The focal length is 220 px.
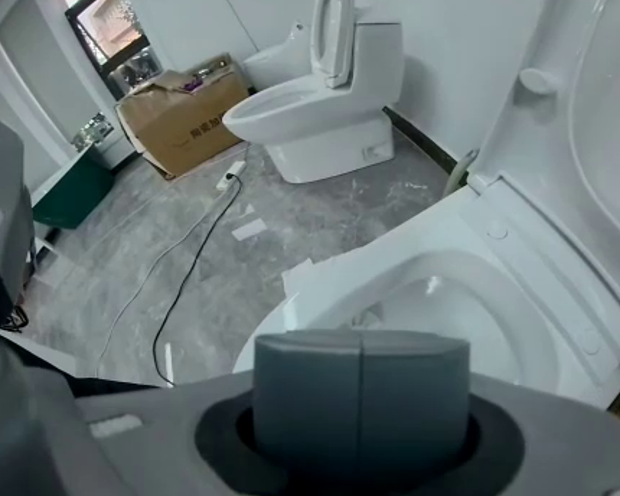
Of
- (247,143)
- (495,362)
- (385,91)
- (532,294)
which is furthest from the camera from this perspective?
(247,143)

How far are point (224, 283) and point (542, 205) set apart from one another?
3.259 ft

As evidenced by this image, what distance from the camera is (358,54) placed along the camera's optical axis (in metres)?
0.586

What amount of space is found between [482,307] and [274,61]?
225.0cm

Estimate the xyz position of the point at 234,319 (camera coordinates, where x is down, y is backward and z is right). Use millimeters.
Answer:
(264, -799, -289)

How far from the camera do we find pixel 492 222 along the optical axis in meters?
0.232

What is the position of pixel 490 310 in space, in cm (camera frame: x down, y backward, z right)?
(10.3, -26.8, 28.8)

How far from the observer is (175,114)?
50.27 inches

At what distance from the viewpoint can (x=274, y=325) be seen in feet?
0.891

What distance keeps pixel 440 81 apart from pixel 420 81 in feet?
0.443

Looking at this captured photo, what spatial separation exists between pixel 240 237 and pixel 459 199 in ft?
3.000

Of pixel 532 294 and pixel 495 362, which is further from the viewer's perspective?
pixel 495 362

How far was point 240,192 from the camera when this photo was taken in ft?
3.946

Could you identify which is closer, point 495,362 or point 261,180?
point 495,362

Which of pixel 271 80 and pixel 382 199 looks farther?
pixel 271 80

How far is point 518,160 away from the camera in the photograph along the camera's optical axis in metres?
0.192

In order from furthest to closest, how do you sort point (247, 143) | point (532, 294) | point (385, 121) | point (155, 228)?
1. point (247, 143)
2. point (155, 228)
3. point (385, 121)
4. point (532, 294)

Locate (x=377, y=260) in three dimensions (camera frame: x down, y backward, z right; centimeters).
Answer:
(1.6, -27.6, 8.8)

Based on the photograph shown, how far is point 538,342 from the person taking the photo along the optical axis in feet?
0.557

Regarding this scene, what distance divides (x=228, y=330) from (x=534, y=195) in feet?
3.016

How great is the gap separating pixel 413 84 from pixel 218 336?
1367mm

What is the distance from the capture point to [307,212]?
3.180ft

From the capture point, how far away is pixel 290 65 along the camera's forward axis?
1.618 meters
